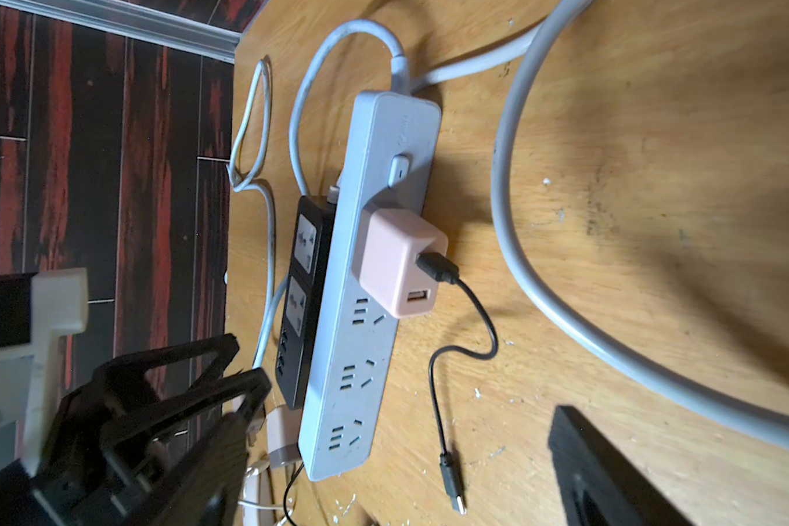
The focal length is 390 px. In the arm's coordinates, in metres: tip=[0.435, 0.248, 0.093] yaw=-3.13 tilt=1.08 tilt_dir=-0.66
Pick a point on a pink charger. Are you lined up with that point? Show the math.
Pink charger: at (403, 236)
Going straight down, the gripper lands at: (593, 376)
Gap right in the image ≈ -0.061 m
Gap up in the image ≈ 0.049 m
Image right, in the arm's axes = (cos(yaw), sin(yaw)) = (cos(-3.13), sin(-3.13)) = (-1.000, -0.012)
Image up, in the arm's axes = (-sin(yaw), cos(yaw)) = (0.012, -1.000)
Move = gap right × image right + gap up × image up = -0.061 × (-1.000, -0.012) + 0.049 × (0.012, -1.000) = (0.062, -0.048) m
Goal = tip + move = (0.435, 0.248) + (0.062, -0.048) = (0.497, 0.200) m
Distance to move = √(0.062² + (-0.048)²) = 0.078 m
Lined up (within 0.02 m)? 0.078 ≥ 0.02, so no
